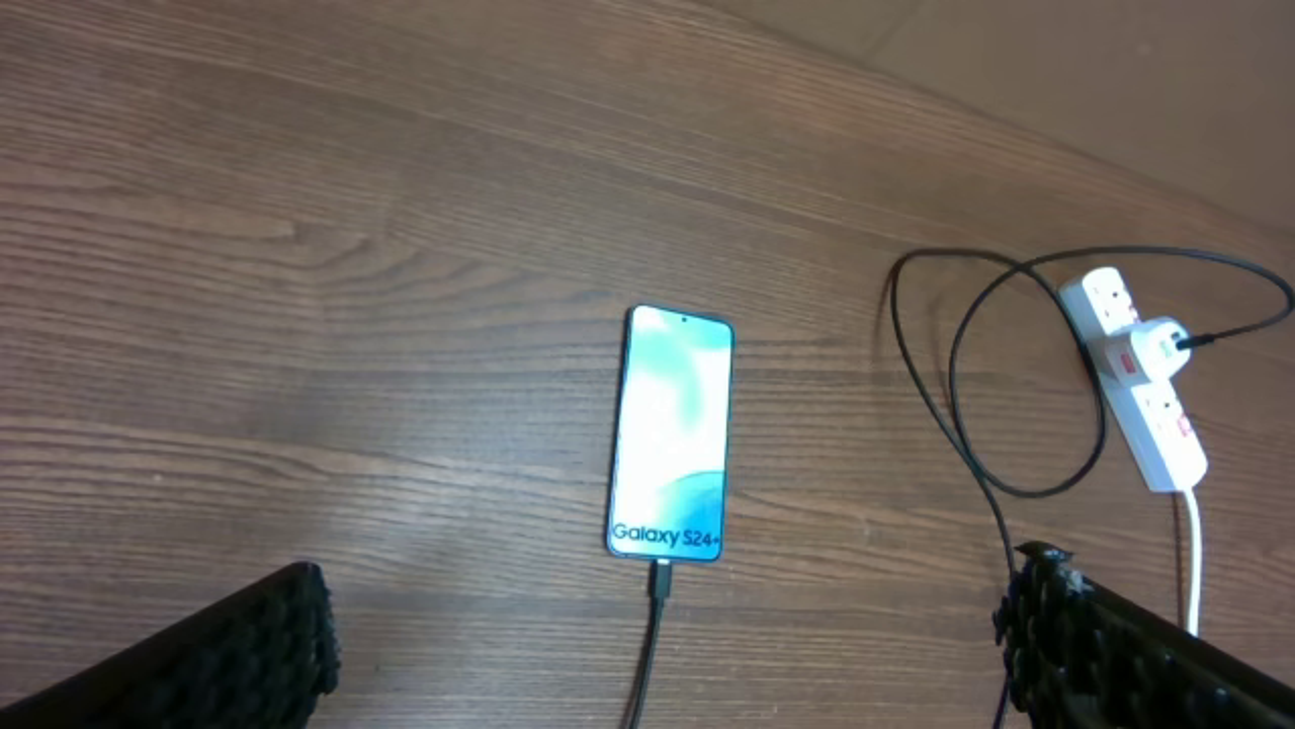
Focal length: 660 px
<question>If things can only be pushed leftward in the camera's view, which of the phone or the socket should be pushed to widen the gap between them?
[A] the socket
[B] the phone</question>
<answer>[B]</answer>
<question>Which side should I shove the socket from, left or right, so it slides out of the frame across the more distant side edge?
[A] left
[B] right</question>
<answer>[B]</answer>
